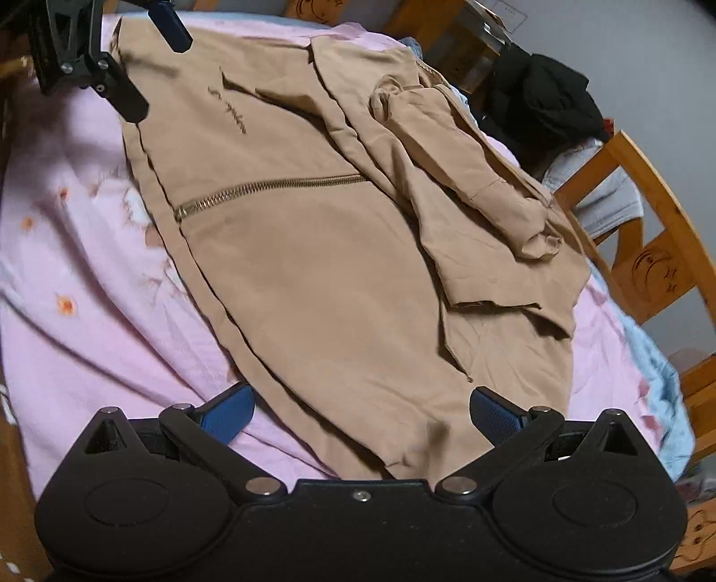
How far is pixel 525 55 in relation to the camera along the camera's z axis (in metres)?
0.72

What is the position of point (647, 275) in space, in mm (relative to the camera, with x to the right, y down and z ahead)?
(528, -59, 448)

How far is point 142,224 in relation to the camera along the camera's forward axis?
15.0 cm

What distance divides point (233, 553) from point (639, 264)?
27.10 inches

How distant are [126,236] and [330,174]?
0.16 metres

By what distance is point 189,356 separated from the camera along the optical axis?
0.13 m

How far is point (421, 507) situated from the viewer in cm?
5.0

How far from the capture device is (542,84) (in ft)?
2.18

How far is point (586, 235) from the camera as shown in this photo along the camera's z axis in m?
0.53

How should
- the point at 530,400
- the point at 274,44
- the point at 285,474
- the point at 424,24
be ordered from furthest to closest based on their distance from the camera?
1. the point at 424,24
2. the point at 274,44
3. the point at 530,400
4. the point at 285,474

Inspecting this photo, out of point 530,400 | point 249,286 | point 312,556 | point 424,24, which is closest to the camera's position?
point 312,556

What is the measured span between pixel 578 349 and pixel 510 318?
0.16 m

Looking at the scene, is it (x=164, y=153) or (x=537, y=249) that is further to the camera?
(x=537, y=249)

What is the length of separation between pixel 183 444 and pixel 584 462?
0.302 feet

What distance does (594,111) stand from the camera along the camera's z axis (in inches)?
26.19

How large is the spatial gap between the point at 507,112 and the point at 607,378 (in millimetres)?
790

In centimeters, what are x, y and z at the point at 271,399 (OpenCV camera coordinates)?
(-4.1, 4.2, 14.3)

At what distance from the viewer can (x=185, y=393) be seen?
0.422ft

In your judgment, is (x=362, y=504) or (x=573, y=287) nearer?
(x=362, y=504)

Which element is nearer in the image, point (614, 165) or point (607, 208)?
point (614, 165)

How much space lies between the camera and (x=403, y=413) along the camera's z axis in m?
0.16

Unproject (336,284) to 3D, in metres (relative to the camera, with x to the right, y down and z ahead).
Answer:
(-0.015, -0.013, 0.195)

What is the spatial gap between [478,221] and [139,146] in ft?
1.06
